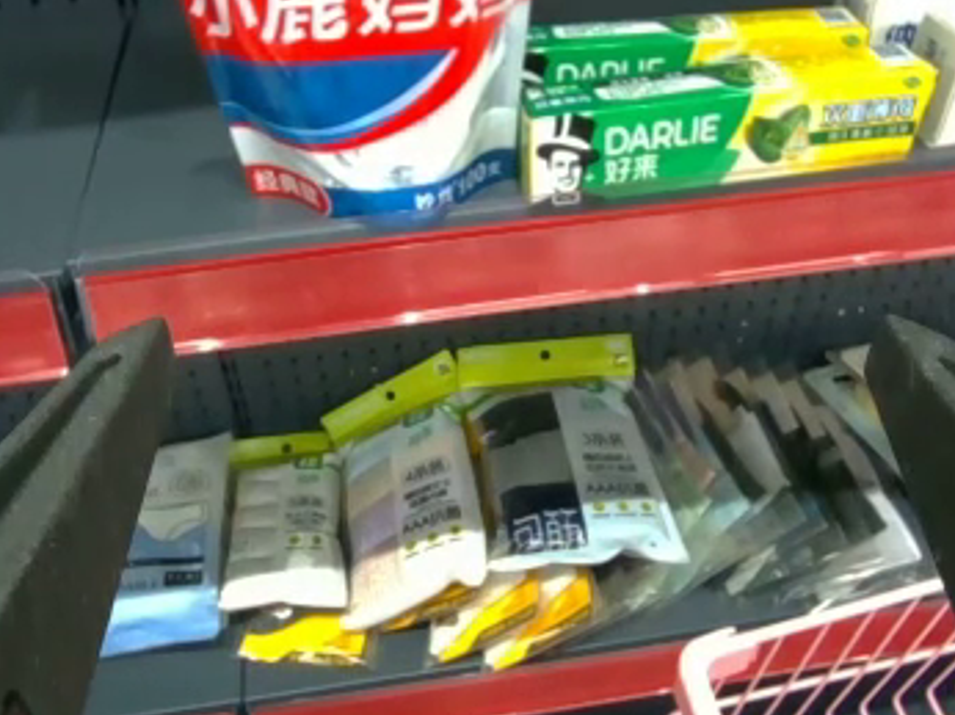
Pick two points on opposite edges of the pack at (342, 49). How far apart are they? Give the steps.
Actual size ≈ 13.1 cm
Edge pixels: (202, 49), (523, 49)
Size in the image = 523 − 202 = 321 px
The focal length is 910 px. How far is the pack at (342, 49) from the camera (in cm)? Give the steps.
Distance from the camera = focal length × actual size ÷ size in the image = 910 × 13.1 ÷ 321 = 37.1 cm
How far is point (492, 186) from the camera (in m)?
0.419
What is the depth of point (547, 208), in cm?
41.2
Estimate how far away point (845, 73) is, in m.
0.410
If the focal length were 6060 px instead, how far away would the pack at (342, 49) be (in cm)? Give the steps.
Distance from the camera = focal length × actual size ÷ size in the image = 6060 × 13.1 ÷ 321 = 247.3 cm
